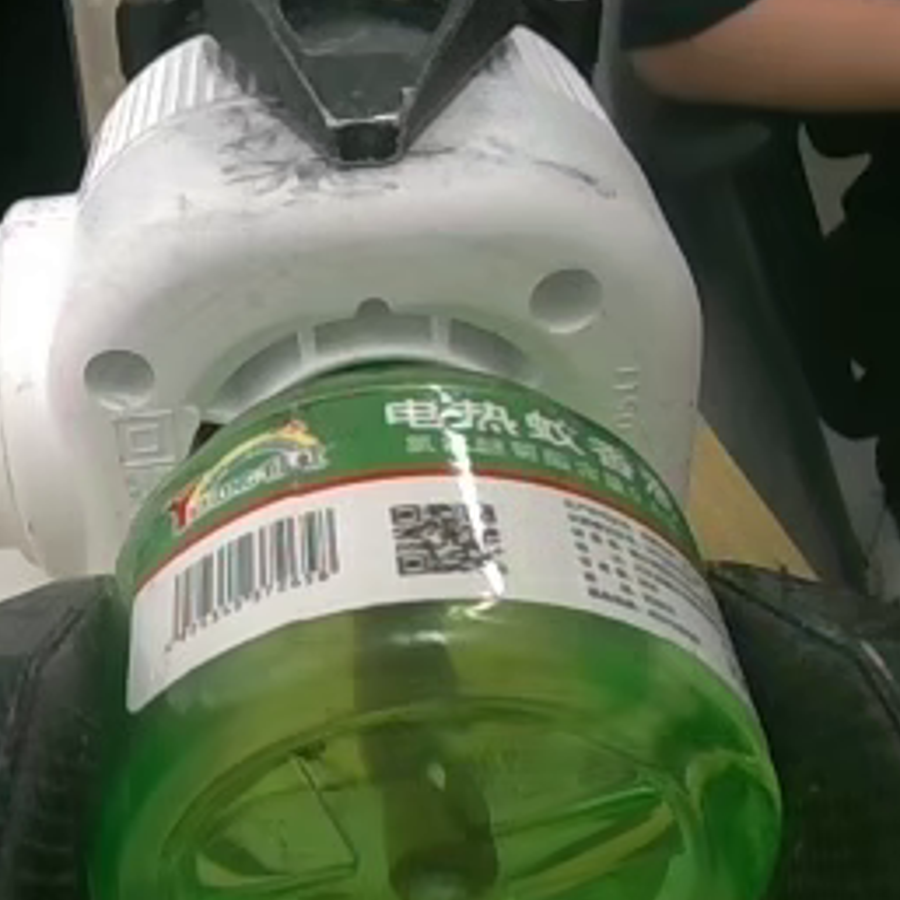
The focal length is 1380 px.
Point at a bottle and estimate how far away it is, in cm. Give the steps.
Position in the image: (442, 800)
Opposite edges: (129, 684), (766, 749)
Apparent size = √((766 - 129)² + (749 - 684)²) = 640 px
True size ≈ 3.7 cm
Distance = focal length · true size / apparent size = 1380 · 3.7 / 640 = 8.0 cm
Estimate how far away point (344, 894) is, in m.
0.09
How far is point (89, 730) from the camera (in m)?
0.08
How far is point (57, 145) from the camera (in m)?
0.18
